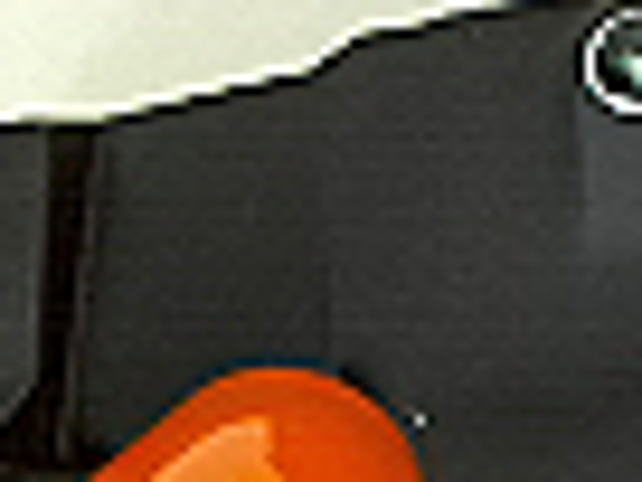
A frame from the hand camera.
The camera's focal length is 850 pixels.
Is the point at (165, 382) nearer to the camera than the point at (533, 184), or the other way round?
The point at (533, 184) is the nearer one.
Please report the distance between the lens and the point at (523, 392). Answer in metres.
It's 0.409 metres away.
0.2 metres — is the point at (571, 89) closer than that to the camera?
Nope.
